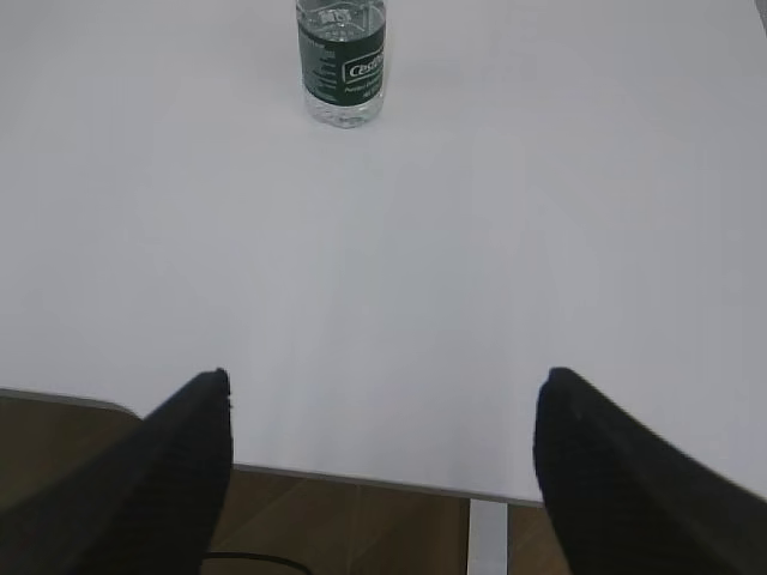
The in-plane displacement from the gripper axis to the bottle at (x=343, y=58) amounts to 2 cm to the left and 4 cm up.
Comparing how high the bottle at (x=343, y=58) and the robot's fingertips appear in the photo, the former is higher.
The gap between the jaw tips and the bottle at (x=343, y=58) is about 30 cm.
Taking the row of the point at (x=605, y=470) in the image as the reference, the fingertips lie above it.
